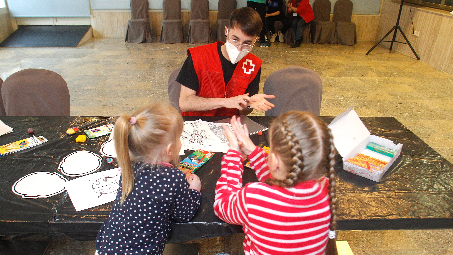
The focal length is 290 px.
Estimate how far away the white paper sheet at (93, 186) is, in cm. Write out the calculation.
Opposite edges: (65, 188), (120, 173)
Actual span: about 25.3 cm
Apparent span = sqrt((120 - 65)^2 + (188 - 173)^2) = 57 px
Distance = focal length * actual span / apparent span = 290 * 25.3 / 57 = 128.7 cm
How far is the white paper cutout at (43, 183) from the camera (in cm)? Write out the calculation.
Opposite edges: (12, 186), (68, 180)
Actual span: about 24.8 cm
Apparent span = sqrt((68 - 12)^2 + (186 - 180)^2) = 56 px
Distance = focal length * actual span / apparent span = 290 * 24.8 / 56 = 128.4 cm
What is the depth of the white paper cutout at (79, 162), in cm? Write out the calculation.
Opposite edges: (57, 167), (101, 162)
Actual span: about 21.7 cm
Apparent span = sqrt((101 - 57)^2 + (167 - 162)^2) = 44 px
Distance = focal length * actual span / apparent span = 290 * 21.7 / 44 = 143.0 cm
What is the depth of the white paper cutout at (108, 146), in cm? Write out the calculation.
Opposite edges: (112, 131), (116, 157)
Actual span: about 14.1 cm
Apparent span = sqrt((116 - 112)^2 + (157 - 131)^2) = 26 px
Distance = focal length * actual span / apparent span = 290 * 14.1 / 26 = 157.3 cm
